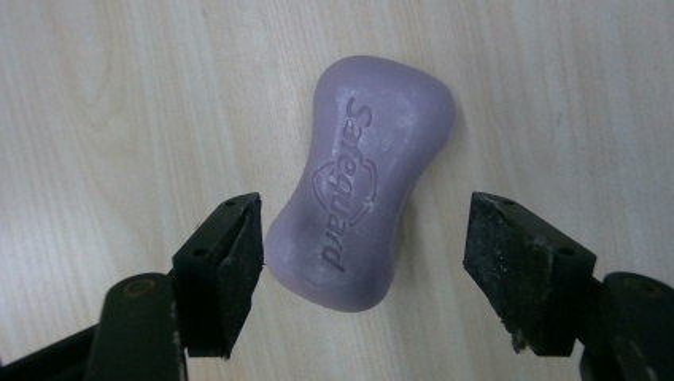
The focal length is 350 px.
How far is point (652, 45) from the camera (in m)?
0.125
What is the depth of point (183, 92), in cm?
16.2
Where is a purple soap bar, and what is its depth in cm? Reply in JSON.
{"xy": [382, 103], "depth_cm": 11.3}
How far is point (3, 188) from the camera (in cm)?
18.4
